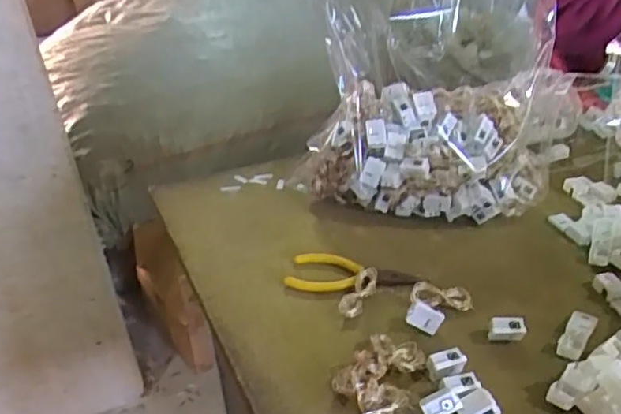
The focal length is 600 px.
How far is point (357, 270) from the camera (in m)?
0.55
